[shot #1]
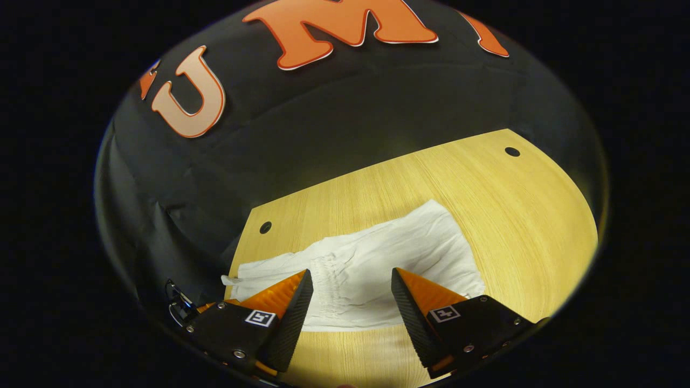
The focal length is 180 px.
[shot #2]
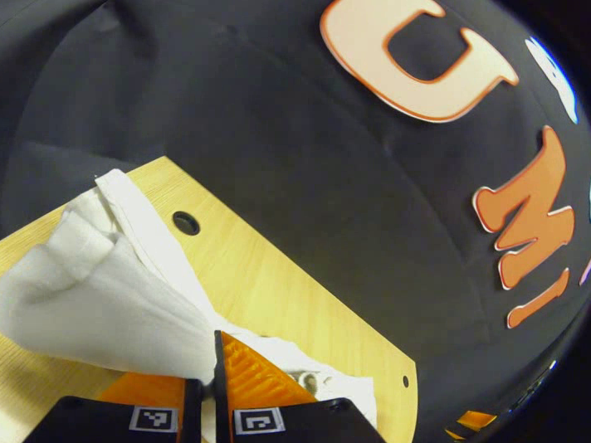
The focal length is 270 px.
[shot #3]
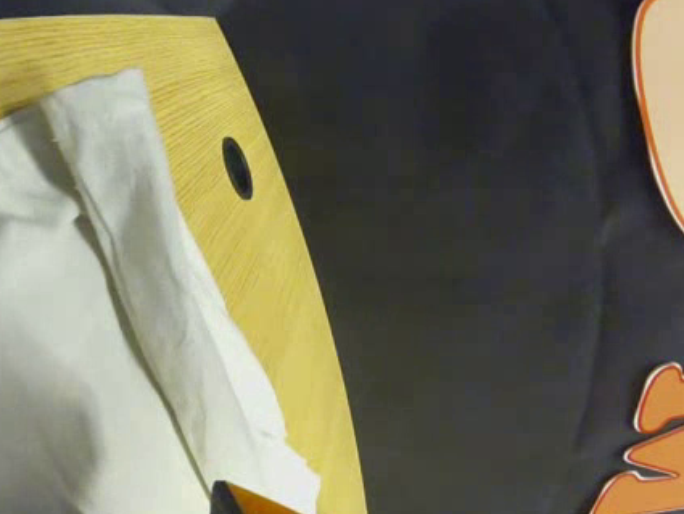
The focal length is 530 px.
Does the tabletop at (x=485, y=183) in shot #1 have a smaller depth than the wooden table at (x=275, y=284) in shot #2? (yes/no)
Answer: Yes
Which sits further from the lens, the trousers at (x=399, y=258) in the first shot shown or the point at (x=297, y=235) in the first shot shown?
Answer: The point at (x=297, y=235) in the first shot shown
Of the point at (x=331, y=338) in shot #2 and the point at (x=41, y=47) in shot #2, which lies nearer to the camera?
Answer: The point at (x=41, y=47) in shot #2
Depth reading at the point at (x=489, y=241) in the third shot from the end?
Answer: 23.0 cm
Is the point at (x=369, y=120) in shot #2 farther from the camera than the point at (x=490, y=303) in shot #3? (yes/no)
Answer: No
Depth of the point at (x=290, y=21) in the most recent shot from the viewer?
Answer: 47.5 cm
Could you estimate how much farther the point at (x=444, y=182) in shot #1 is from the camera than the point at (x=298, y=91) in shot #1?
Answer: 7.2 cm
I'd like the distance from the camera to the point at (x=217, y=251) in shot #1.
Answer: 54.3 cm
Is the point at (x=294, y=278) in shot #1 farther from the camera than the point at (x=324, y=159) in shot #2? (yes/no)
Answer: No
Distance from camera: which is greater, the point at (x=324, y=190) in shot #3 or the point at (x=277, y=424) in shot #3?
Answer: The point at (x=324, y=190) in shot #3
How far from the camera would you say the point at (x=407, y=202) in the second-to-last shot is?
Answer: 50.3 cm
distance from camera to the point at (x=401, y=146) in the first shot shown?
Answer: 47.1 cm
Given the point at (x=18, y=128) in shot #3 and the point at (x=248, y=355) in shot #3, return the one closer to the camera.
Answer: The point at (x=18, y=128) in shot #3
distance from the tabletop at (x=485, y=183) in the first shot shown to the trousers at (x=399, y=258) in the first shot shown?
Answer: 29.6 cm
